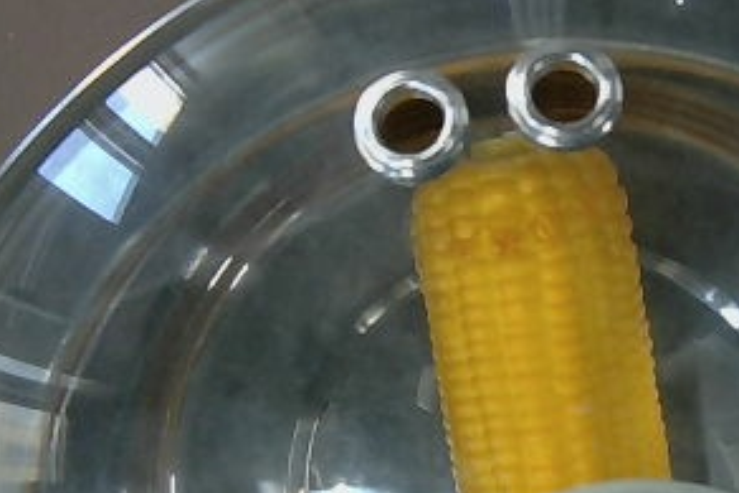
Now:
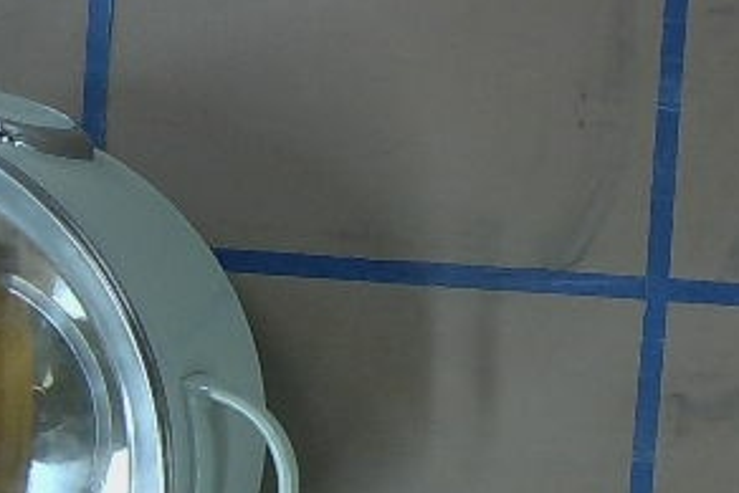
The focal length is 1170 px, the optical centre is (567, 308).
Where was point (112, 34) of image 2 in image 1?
out of view
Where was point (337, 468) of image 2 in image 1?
out of view
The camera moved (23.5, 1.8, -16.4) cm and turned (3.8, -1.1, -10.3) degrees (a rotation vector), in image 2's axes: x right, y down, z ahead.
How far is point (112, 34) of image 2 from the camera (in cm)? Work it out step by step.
Same point in image 1: out of view, so can't triangulate
Depth ≈ 49.1 cm
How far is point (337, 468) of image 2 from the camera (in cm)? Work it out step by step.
Same point in image 1: out of view, so can't triangulate
Depth ≈ 50.2 cm
